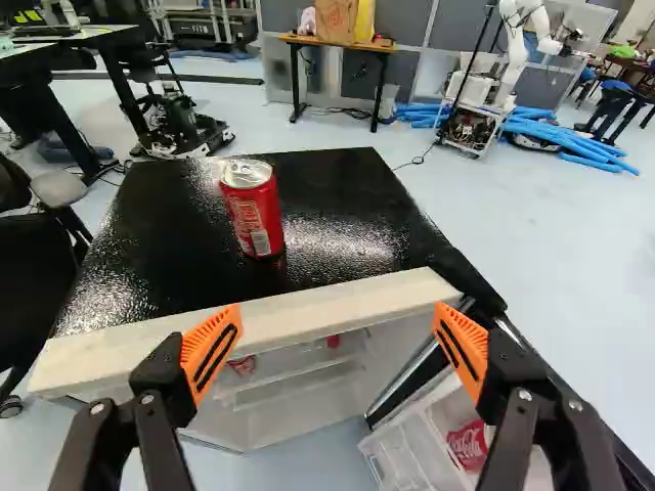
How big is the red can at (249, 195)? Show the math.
Physical span: about 11.3 cm
Endpoints: (243, 158), (260, 257)
Apparent span = sqrt((260 - 243)^2 + (257 - 158)^2) = 100 px
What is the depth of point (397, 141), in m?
2.56
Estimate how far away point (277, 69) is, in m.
2.83
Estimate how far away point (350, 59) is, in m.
2.61
